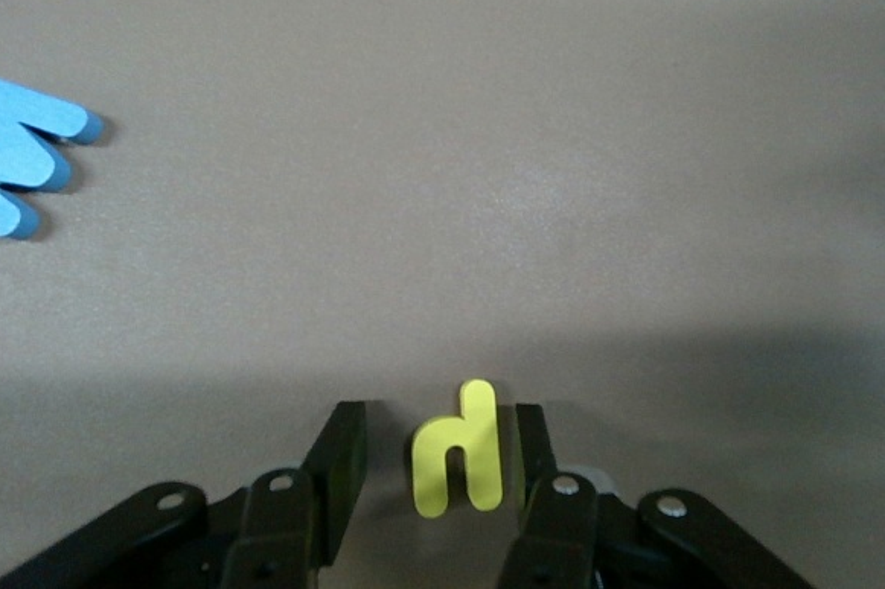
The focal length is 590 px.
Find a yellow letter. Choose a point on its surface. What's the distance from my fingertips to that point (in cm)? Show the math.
Where the fingertips would meet: at (438, 453), depth: about 16.4 cm
Yellow letter: at (472, 429), depth: about 15.4 cm
Ahead = object depth - fingertip depth = 15.4 - 16.4 = -1.0 cm
Right of the fingertips: about 1.0 cm
Down from the fingertips: about -1.0 cm
Total distance = sqrt(ahead^2 + right^2 + down^2) = sqrt((-1.0)^2 + 1.0^2 + (-1.0)^2) = 1.7 cm
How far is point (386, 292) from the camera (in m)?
0.165
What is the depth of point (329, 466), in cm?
12.6
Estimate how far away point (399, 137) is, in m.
0.171
